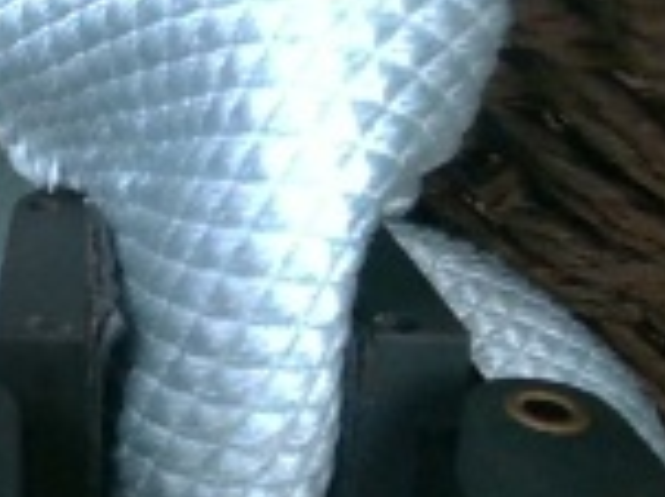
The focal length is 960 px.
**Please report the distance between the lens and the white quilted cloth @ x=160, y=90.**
2.9 inches

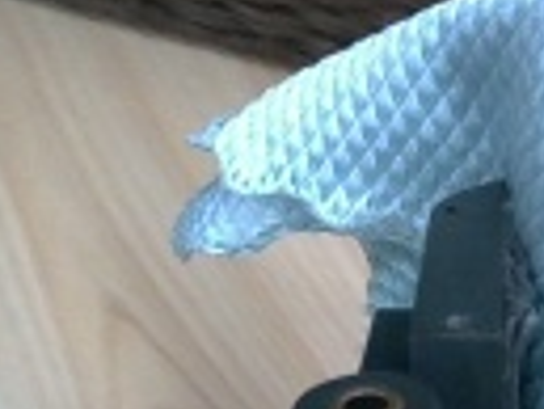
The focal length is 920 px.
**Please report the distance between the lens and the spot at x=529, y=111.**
3.3 inches

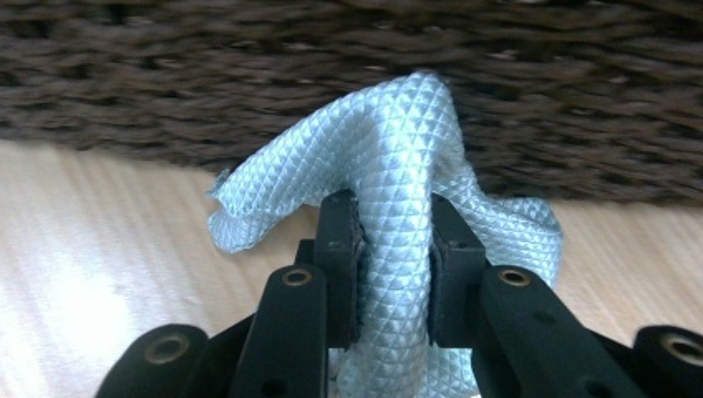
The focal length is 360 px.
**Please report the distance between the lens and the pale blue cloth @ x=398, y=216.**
3.0 inches

